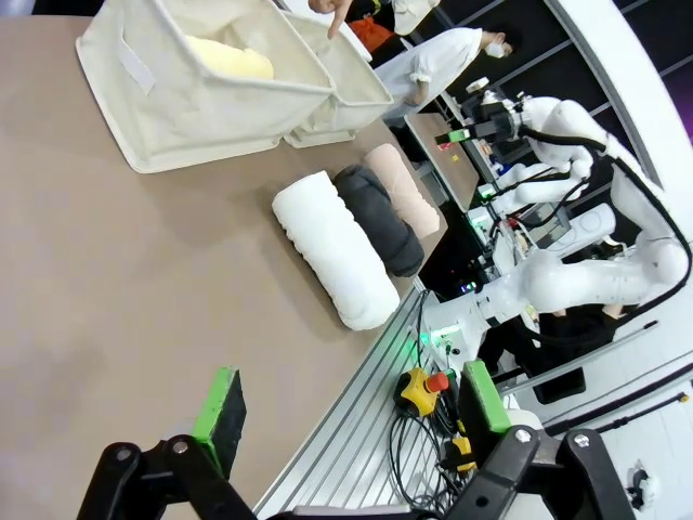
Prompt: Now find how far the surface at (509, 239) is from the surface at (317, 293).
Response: Going straight from the surface at (317, 293) to the surface at (509, 239) covers 2.387 m.

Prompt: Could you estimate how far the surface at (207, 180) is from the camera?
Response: The distance between the lens and the surface at (207, 180) is 0.437 m.

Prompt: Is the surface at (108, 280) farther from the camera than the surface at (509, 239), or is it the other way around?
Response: Checking the surface at (108, 280) against the surface at (509, 239), the farther from the camera turns out to be the surface at (509, 239).

